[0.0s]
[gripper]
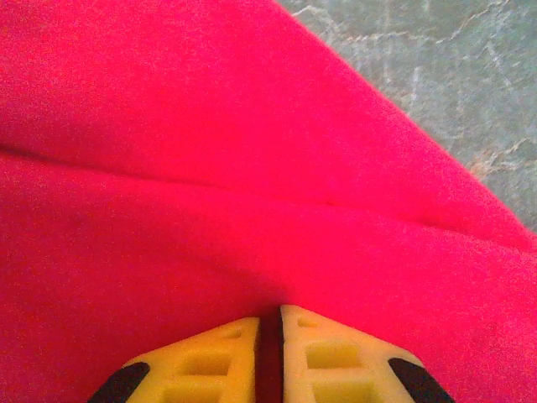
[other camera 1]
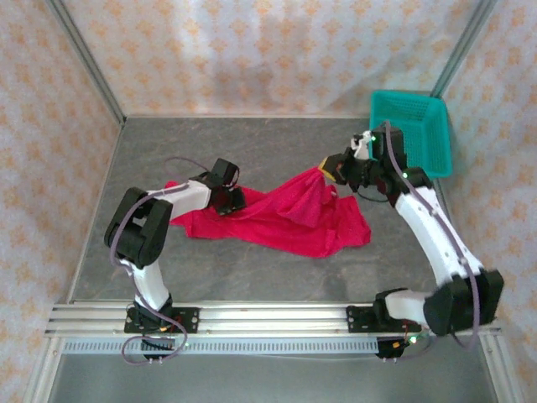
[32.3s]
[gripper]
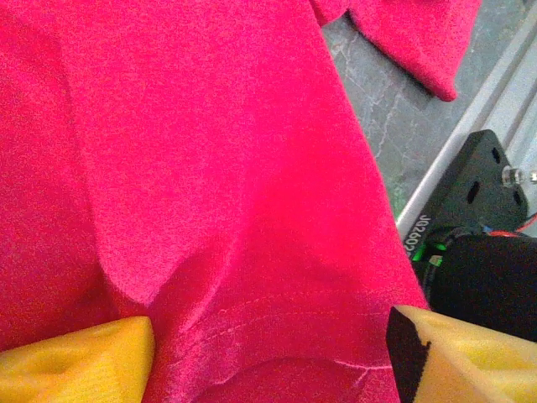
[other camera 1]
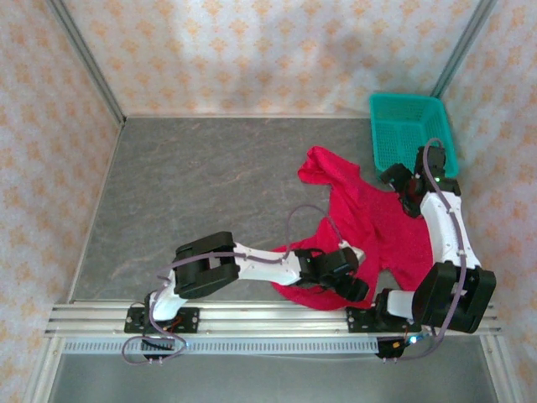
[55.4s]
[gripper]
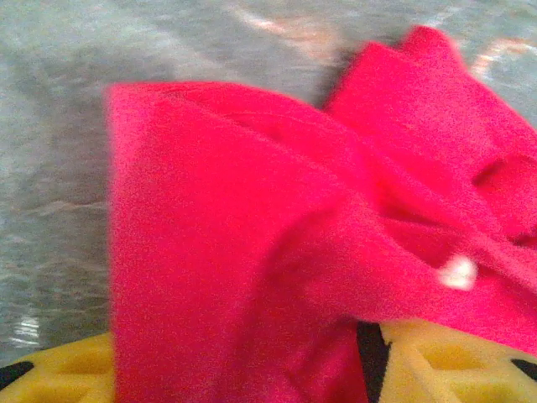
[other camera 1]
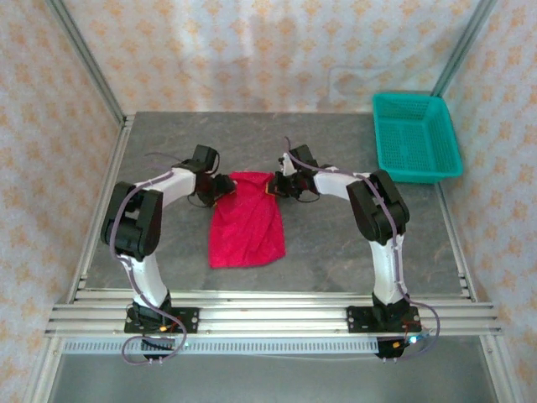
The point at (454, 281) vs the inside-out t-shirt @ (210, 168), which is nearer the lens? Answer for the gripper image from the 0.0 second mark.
the inside-out t-shirt @ (210, 168)
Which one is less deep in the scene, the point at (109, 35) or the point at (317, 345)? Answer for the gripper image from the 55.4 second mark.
the point at (109, 35)
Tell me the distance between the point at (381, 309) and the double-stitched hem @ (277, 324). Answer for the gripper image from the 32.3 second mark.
about 1.4 inches
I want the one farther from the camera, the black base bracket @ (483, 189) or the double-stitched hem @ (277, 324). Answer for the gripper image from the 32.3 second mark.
the black base bracket
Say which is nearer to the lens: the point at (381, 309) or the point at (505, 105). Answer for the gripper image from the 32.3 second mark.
the point at (381, 309)
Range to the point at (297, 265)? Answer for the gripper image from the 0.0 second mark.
about 3.4 inches
